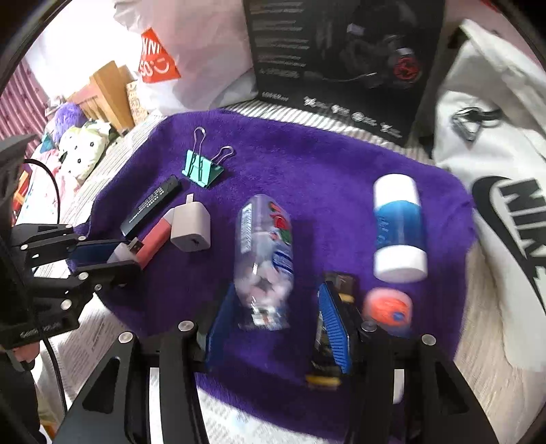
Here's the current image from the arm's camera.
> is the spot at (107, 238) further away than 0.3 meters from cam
No.
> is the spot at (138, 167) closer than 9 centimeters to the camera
No.
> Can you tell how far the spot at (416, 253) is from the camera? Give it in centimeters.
Looks like 10.8 centimeters.
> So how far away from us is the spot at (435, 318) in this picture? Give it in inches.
Its depth is about 4.2 inches.
